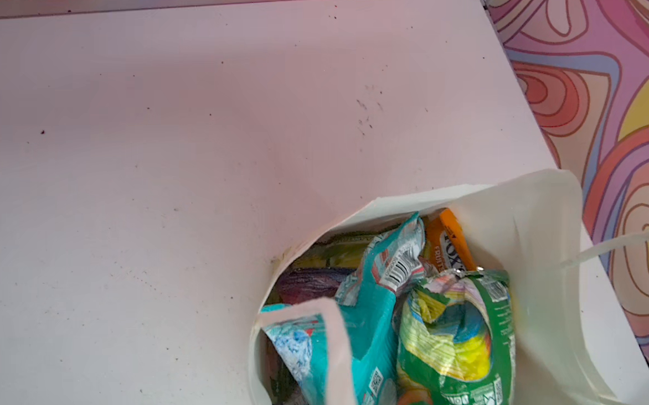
Question: delta depth point x=328, y=68 vs the green pouch at pixel x=457, y=372? (Unit: cm) Tell me briefly.
Answer: About 33.0 cm further away.

Question: Distance, the green pouch at pixel x=457, y=372 to point x=328, y=68? (Unit: cm) Tell me briefly.
Answer: They're about 41.8 cm apart.

Question: I need to know which of point x=31, y=226 and point x=496, y=91 is farther from the camera. Tell me briefly.
Answer: Point x=496, y=91 is further.

Question: how far is point x=245, y=43 from point x=47, y=173 in real life
(Unit: cm) Tell me briefly.
Answer: That's roughly 25.0 cm.

Question: How far off is point x=245, y=43 from whoever took this picture? (Unit: cm) Tell me briefly.
Answer: The camera is 48.6 cm from point x=245, y=43.

Question: 20 cm: is point x=47, y=173 farther than that from the camera? (Y/N)
Answer: Y

Question: i need the depth for point x=299, y=190
(Unit: cm) Tell me briefly.
Answer: Its depth is about 44.3 cm.

Question: What depth would a depth sensor at the camera report for point x=375, y=74? (Unit: cm) Tell me briefly.
Answer: It's about 53.4 cm away.

